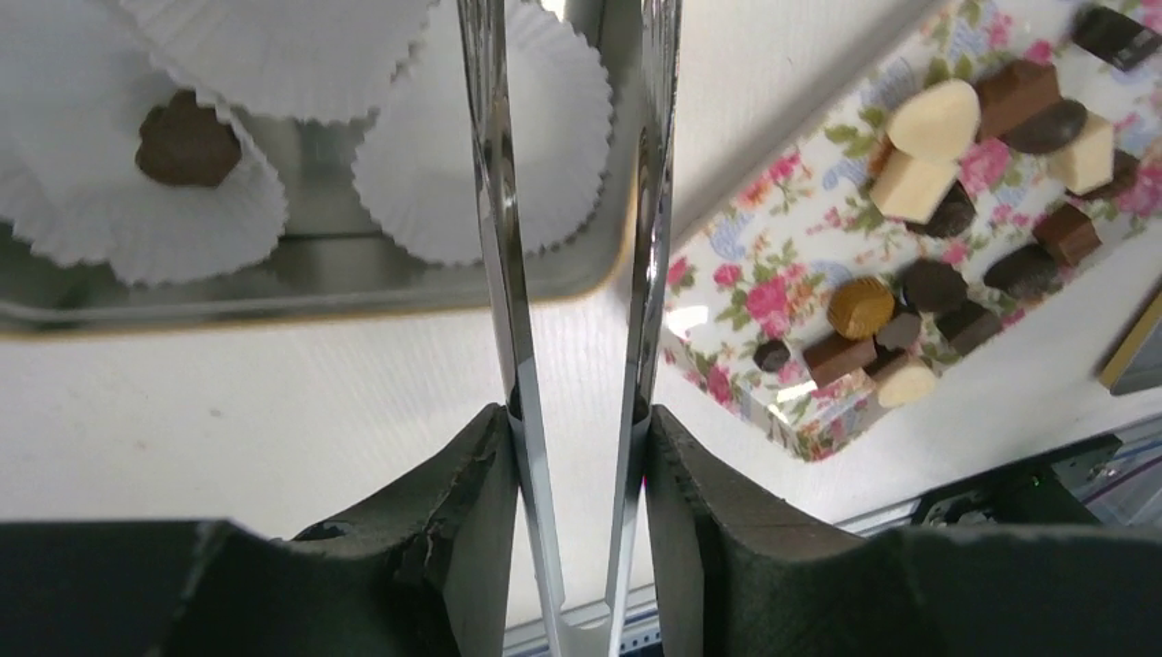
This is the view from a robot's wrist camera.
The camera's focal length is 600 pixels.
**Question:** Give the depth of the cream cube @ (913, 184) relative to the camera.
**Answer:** Approximately 24.8 cm.

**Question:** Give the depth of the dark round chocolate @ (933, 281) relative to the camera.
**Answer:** Approximately 29.9 cm.

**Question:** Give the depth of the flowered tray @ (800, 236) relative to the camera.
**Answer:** Approximately 27.3 cm.

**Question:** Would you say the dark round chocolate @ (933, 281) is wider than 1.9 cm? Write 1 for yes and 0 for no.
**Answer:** 1

